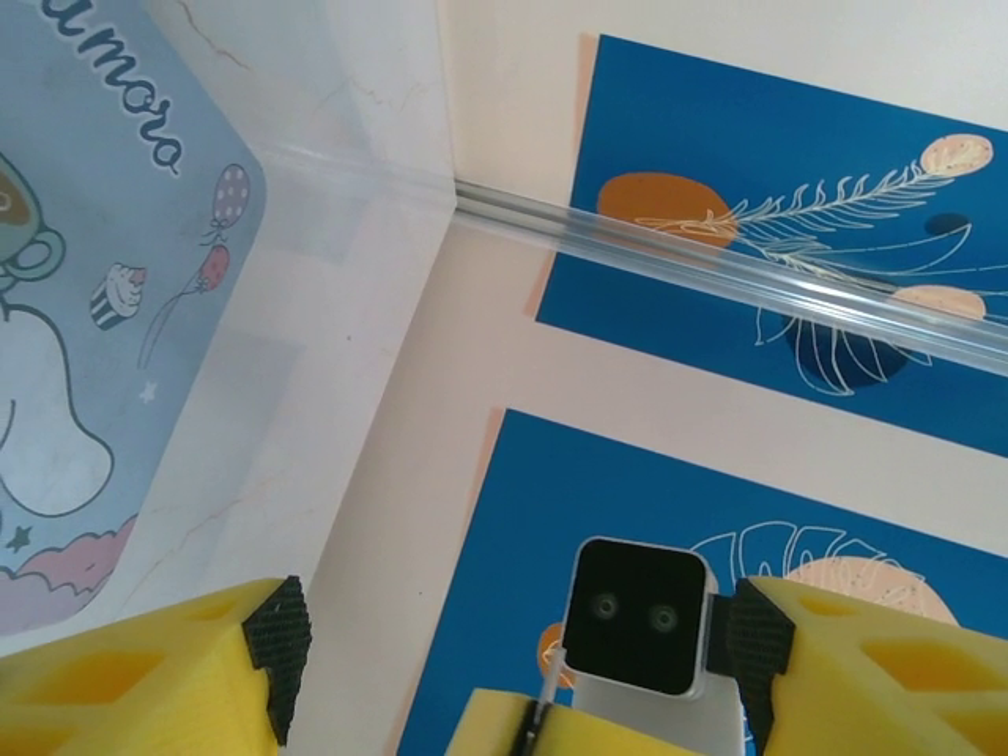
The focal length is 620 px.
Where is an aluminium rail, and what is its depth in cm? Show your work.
Location: (709, 260)
Endpoints: (726, 298), (738, 254)
Size in the image = sqrt((738 - 726)^2 + (298 - 254)^2) = 46 px
True size: about 5.3 cm
Depth = focal length * true size / size in the image = 620 * 5.3 / 46 = 71.4 cm
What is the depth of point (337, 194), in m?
0.40
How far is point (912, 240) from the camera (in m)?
0.62
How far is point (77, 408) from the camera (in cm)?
13.3
